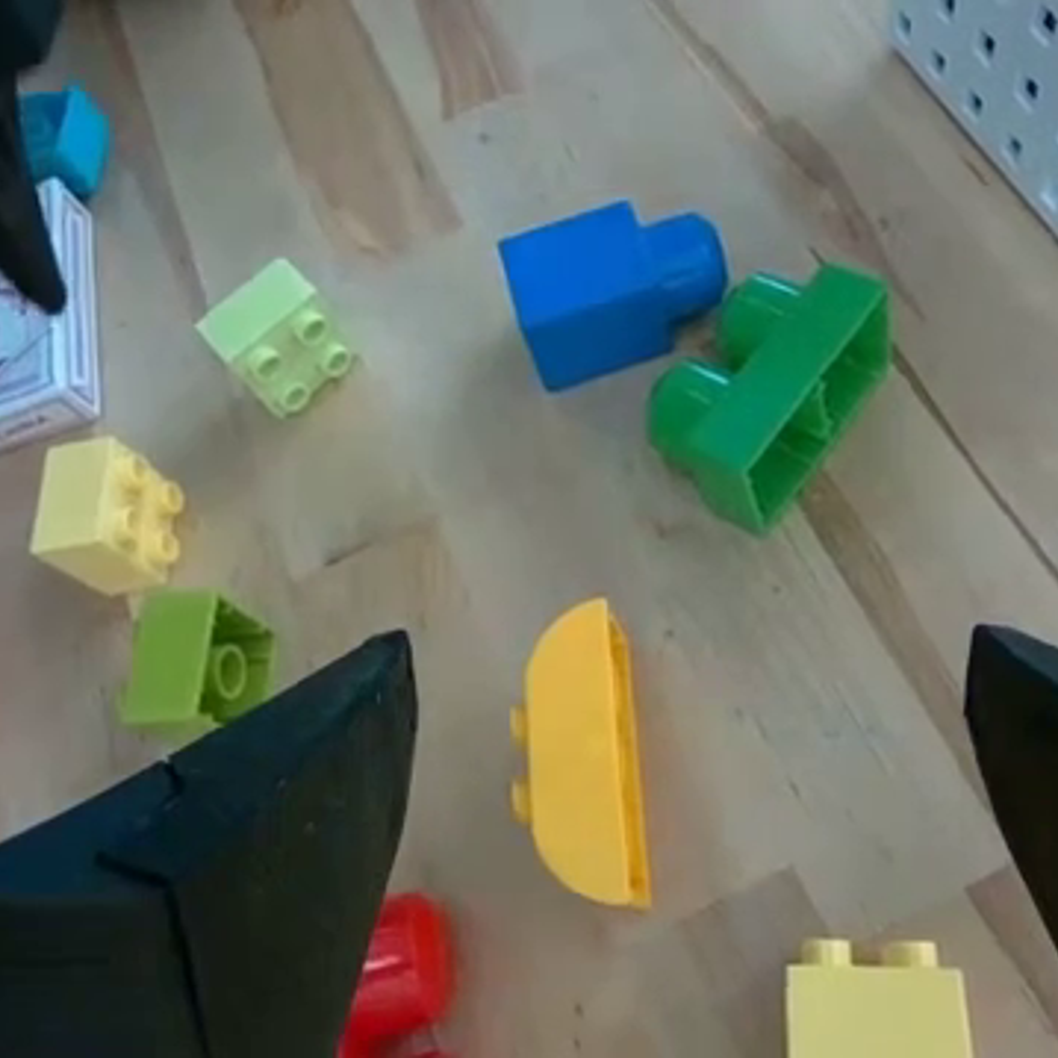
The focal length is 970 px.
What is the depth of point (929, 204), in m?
0.284
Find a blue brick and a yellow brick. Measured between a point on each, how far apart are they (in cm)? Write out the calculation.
Blue brick: at (617, 278), depth ≈ 25.1 cm
Yellow brick: at (107, 543), depth ≈ 24.6 cm
Gap across the image ≈ 14.8 cm
Depth gap = 25.1 - 24.6 = 0.5 cm
Distance = √(gap across the image² + depth gap²) = √(14.8² + 0.5²) = 14.8 cm
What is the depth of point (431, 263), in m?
0.305
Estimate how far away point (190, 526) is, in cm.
27.7
